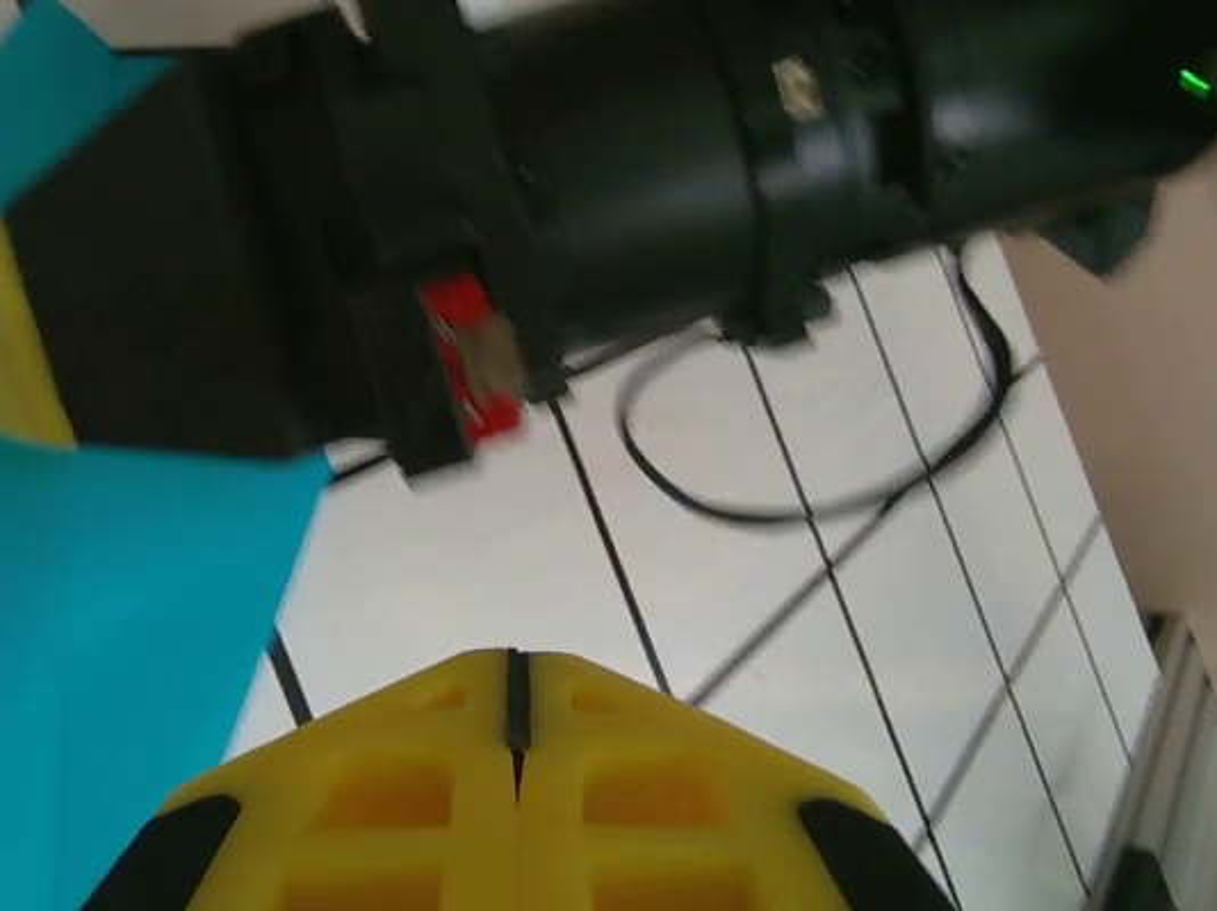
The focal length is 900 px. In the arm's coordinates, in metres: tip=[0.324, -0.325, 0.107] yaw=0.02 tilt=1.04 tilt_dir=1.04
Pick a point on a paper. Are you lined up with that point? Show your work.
Paper: at (33, 627)
Going straight down, the gripper lands at: (156, 700)
Error right in the image ≈ -0.023 m
Error up in the image ≈ 0.011 m
Image right, in the arm's axes = (cos(yaw), sin(yaw)) = (cos(0.02), sin(0.02)) = (1.000, 0.020)
Image up, in the arm's axes = (-sin(yaw), cos(yaw)) = (-0.020, 1.000)
Move = error right * image right + error up * image up = -0.023 * (1.000, 0.020) + 0.011 * (-0.020, 1.000) = (-0.023, 0.011) m
New position = tip + move = (0.324, -0.325) + (-0.023, 0.011) = (0.301, -0.314) m
Length of the move = sqrt((-0.023)^2 + 0.011^2) = 0.025 m
Lined up (within 0.02 m)? 0.025 >= 0.02, so no
